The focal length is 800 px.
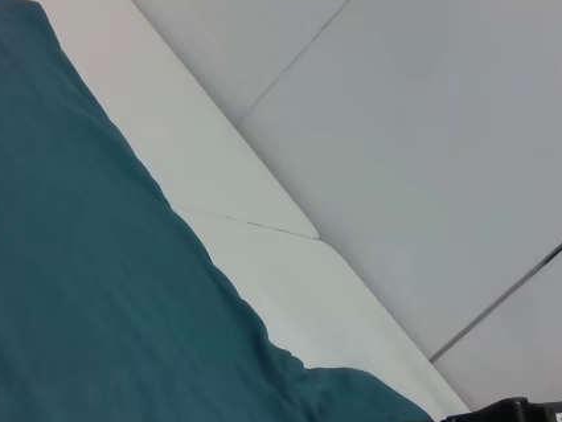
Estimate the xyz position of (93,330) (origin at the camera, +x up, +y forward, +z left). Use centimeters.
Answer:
(-6.3, 42.3, 9.9)

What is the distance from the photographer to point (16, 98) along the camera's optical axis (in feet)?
1.870

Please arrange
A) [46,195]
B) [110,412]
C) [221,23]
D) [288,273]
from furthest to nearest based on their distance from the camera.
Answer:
1. [221,23]
2. [288,273]
3. [46,195]
4. [110,412]

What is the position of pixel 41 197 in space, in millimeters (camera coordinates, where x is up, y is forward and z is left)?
(8, 490, 145)

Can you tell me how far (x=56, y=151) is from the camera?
1.816 ft

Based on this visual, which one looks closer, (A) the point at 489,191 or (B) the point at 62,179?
(B) the point at 62,179

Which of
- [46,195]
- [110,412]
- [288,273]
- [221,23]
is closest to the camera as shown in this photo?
[110,412]

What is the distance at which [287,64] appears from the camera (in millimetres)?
940

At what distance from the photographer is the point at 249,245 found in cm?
70.8

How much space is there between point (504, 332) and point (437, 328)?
6.9 centimetres

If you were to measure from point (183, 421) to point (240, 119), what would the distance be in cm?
59.5

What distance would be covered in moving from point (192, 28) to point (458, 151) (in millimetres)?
379

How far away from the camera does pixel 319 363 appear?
2.037ft

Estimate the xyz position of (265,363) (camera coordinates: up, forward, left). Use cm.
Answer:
(-10.2, 53.4, 1.1)

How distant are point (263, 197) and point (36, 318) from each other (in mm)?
470

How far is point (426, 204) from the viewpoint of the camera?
0.855 meters

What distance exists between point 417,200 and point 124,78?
32.8 centimetres

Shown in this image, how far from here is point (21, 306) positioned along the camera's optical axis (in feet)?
1.289

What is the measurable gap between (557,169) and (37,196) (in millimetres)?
512

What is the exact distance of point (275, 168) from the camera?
946 mm

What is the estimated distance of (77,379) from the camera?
383mm

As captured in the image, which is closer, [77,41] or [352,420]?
[352,420]

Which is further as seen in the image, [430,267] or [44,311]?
[430,267]
